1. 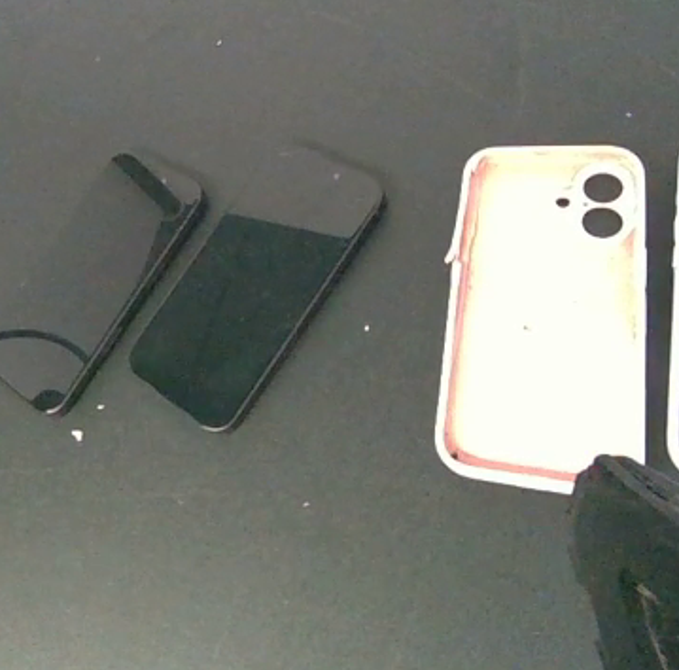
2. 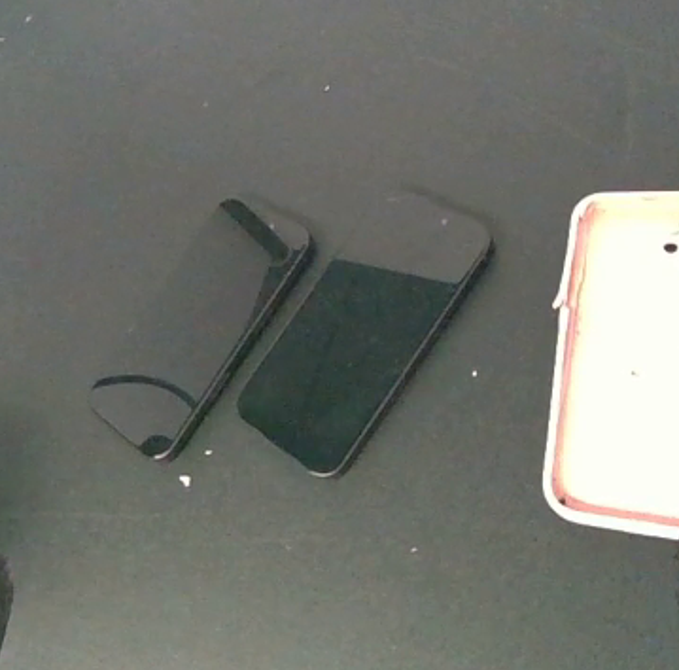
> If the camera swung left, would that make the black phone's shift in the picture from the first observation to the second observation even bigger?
yes
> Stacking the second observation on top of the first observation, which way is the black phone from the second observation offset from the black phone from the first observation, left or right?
right
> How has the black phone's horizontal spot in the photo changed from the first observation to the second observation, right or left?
right
